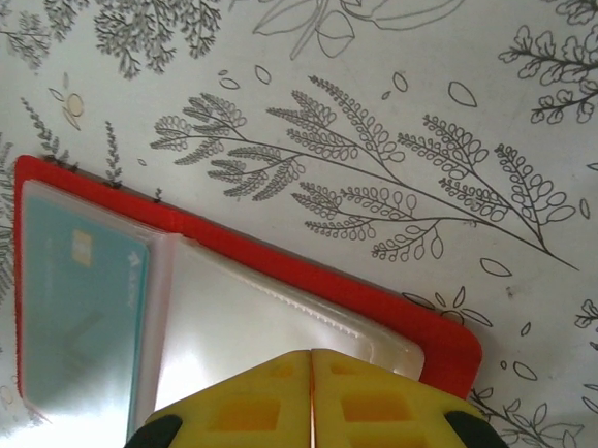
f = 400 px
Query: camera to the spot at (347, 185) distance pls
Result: The spot at (347, 185) is at a depth of 9.6cm.
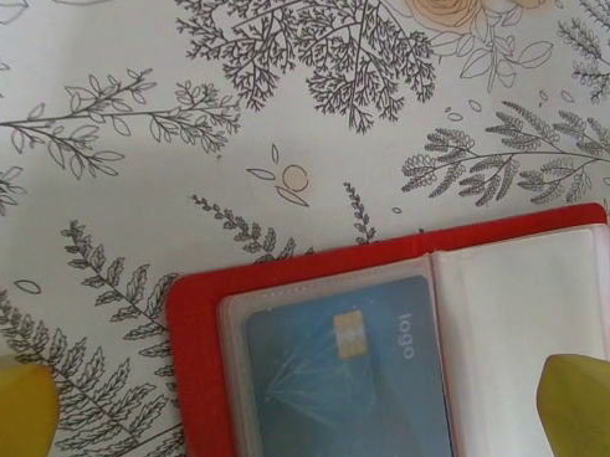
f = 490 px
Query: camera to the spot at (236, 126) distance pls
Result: The spot at (236, 126) is at a depth of 12.3cm.
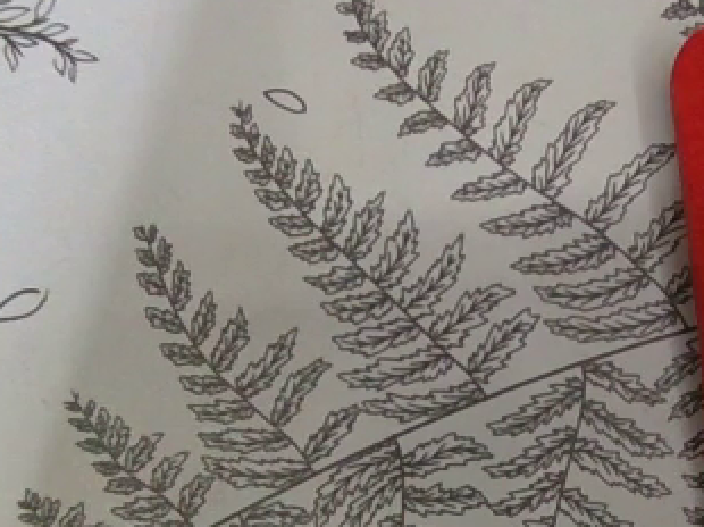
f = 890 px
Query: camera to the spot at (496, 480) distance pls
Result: The spot at (496, 480) is at a depth of 9.9cm.
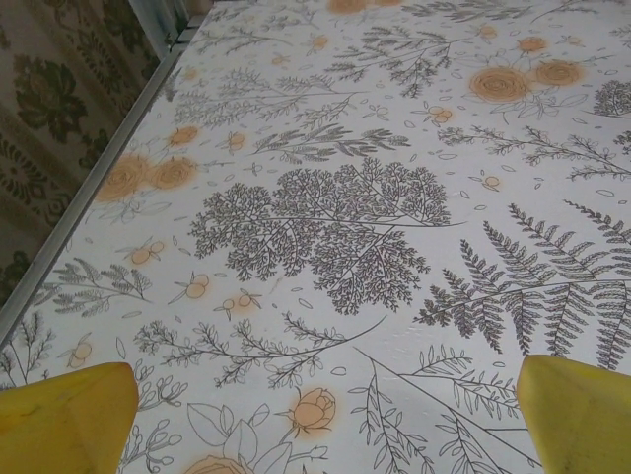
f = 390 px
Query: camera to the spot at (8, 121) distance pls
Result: The spot at (8, 121) is at a depth of 28.8cm.
